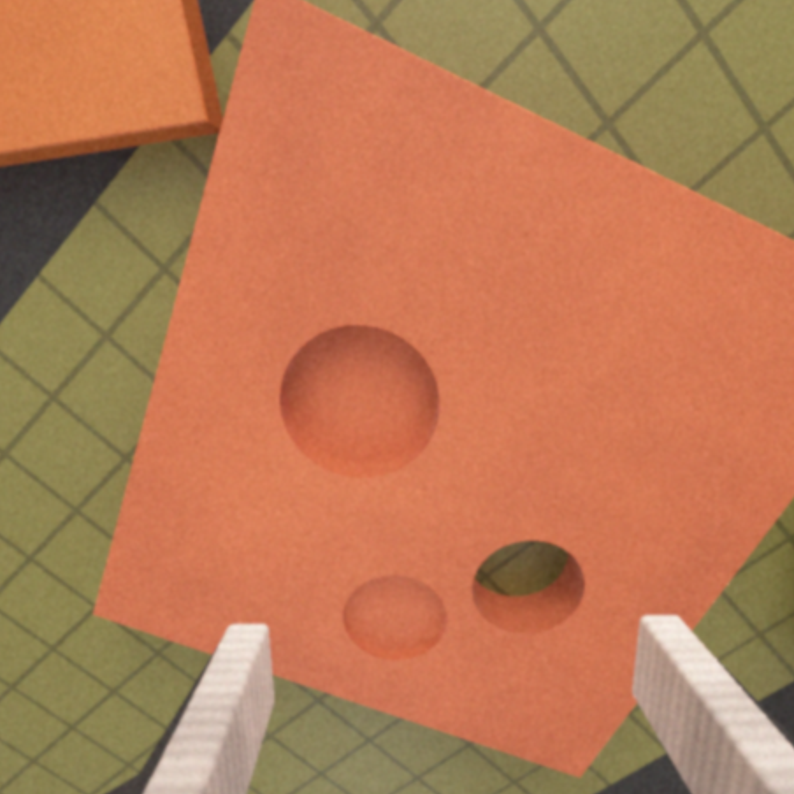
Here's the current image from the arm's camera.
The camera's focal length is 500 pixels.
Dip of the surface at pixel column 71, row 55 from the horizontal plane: 0°
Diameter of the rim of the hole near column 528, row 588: 0.04 metres
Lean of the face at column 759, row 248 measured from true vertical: 90°
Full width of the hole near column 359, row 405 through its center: 0.05 metres
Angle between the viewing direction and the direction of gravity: 17°
